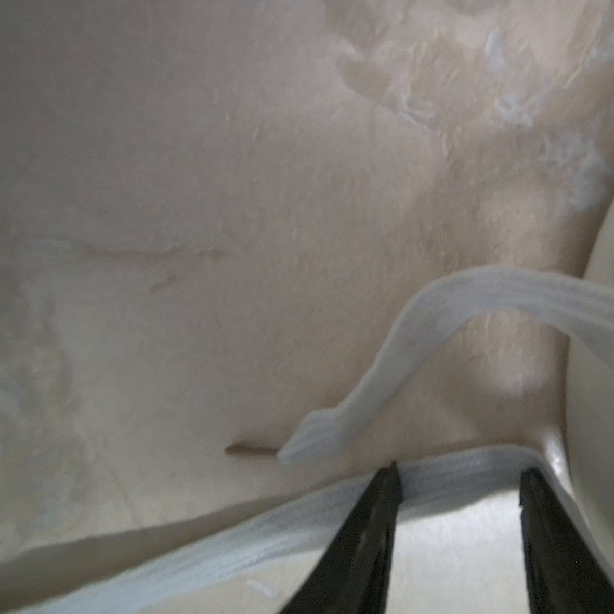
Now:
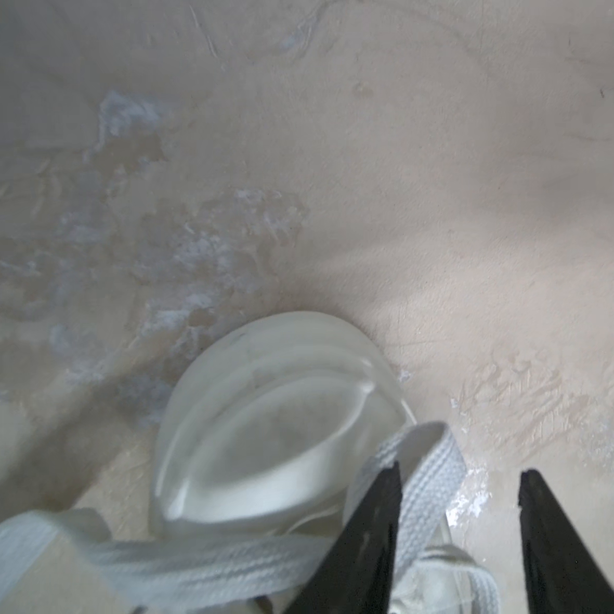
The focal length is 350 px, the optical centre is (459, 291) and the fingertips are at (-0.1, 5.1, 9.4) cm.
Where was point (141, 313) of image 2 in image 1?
[589, 31]
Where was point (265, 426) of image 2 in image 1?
out of view
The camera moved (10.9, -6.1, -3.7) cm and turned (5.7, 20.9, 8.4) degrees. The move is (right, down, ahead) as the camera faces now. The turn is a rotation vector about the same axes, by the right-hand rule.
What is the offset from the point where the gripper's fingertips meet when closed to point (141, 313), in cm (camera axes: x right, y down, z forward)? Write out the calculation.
Same point in image 1: (589, 31)
Lens distortion: small
Corrected for the turn = (589, 31) rotated by (-5.7, -20.9, -8.4) degrees = (420, 86)
Parallax in x = 420 − 141 = 279 px
Pixels from centre = 420 − 459 = -39 px
Depth = (focal length × move right − pixels from centre × move ahead) ÷ parallax = (350 × 10.9 − (-39) × (-3.7)) ÷ 279 = (3815 − 144.3) ÷ 279 = 3670.7 ÷ 279 = 13.2 cm
Right of the camera = (x − centre x) × depth ÷ focal length = (141 − 459) × 13.2 ÷ 350 = -12.0 cm
Down from the camera = (y − centre y) × depth ÷ focal length = (313 − 291) × 13.2 ÷ 350 = 0.8 cm
Offset = (right, down, depth) − fingertips = (-12.0, 0.8, 13.2) − (-0.1, 5.1, 9.4) = (-11.9, -4.3, 3.8) cm
Would closing now pinch that exact spot? no
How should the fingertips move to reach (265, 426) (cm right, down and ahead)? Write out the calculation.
Same point in image 1: out of view, so can't triangulate
Estimated depth ≈ 10.3 cm
Right of the camera ≈ -5.7 cm
Down from the camera ≈ 3.7 cm
Offset = (right, down, depth) − fingertips = (-5.7, 3.7, 10.3) − (-0.1, 5.1, 9.4) = (-5.6, -1.4, 0.9) cm
Would closing now pinch that exact spot? no
